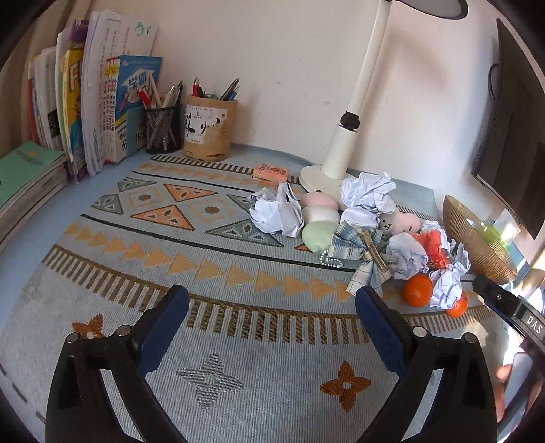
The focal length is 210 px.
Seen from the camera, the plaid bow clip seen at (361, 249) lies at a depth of 20.1 centimetres.
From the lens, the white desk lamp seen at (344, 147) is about 34.7 centimetres away.
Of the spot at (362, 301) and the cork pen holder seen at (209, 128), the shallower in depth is the spot at (362, 301).
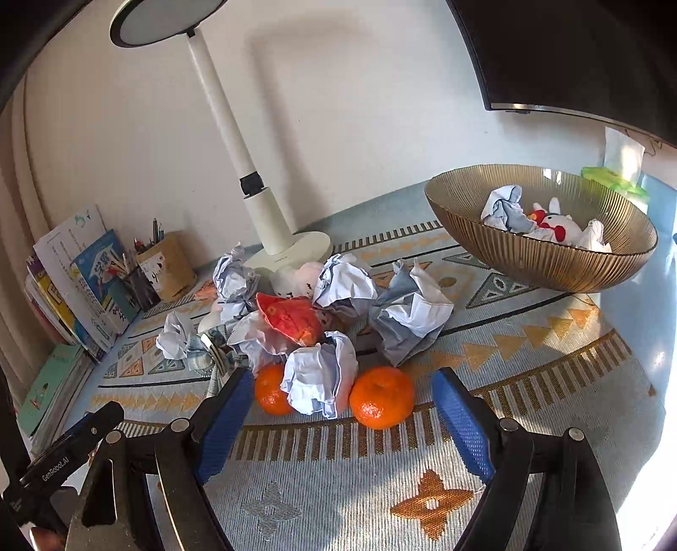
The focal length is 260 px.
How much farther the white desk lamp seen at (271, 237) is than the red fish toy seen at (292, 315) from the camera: 20.6 centimetres.
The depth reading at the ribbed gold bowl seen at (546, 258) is 12.9 centimetres.
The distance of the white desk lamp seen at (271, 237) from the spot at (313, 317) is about 24.6 centimetres.
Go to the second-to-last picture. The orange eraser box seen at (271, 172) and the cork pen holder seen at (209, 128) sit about 13.6 centimetres from each other.
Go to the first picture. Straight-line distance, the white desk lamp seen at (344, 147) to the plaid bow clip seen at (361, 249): 22.8 centimetres.
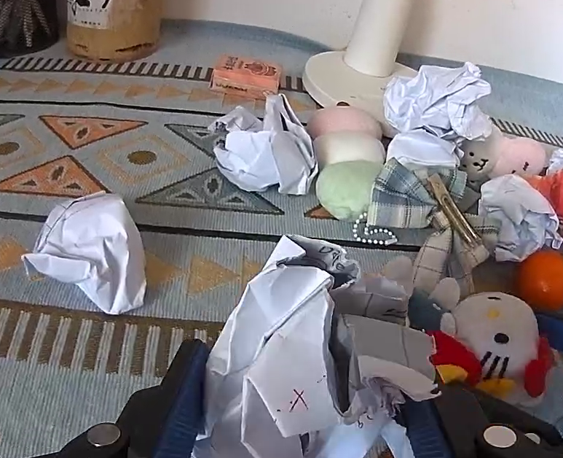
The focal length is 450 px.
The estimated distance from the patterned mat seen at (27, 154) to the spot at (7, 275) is 10.5 centimetres.
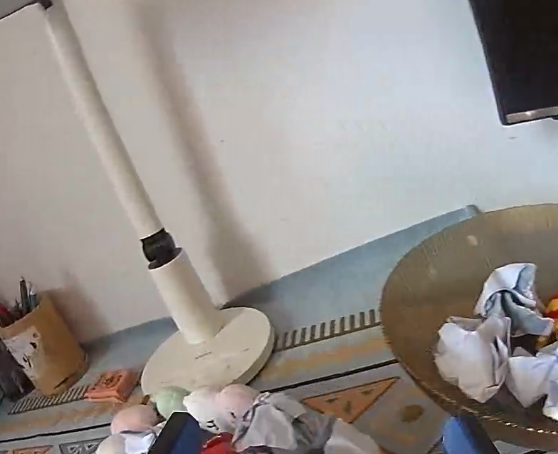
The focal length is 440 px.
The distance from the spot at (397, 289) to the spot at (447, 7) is 29.7 centimetres.
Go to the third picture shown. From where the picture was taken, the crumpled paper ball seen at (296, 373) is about 9.3 centimetres away.
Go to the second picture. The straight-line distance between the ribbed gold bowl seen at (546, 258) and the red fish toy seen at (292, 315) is 17.7 centimetres.
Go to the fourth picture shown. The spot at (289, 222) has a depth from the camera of 50.2 centimetres.
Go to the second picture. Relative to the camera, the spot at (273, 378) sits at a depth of 17.4 centimetres.
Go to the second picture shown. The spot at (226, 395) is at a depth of 8.7 centimetres.
